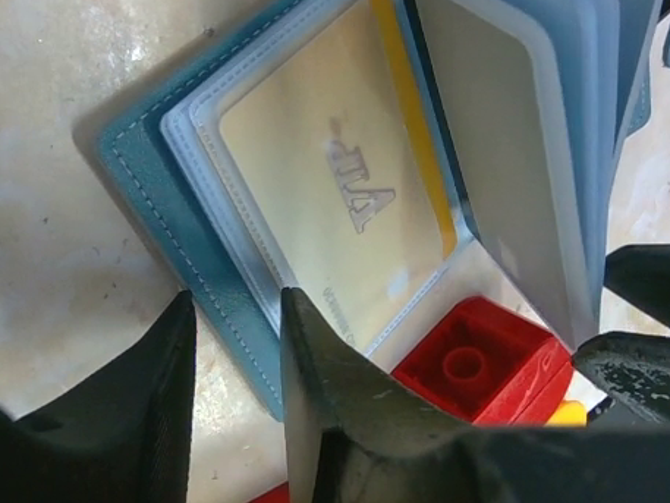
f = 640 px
> For this image, determine the depth of the point at [203, 232]. I need it in m. Just the number.
0.135
> How far from the camera would you say the point at [47, 140] is (m)? Just the number.
0.114
> Depth to the point at [153, 490], please. I need it in m. Just the number.
0.075
> whether the point at [41, 107] is farther from the viewer than the point at [63, 360]
No
> From this vantage point, how far off is the point at [603, 260] (m)? Just the number.
0.144
> Estimate depth: the point at [317, 493]. I need it in m. Just the number.
0.088
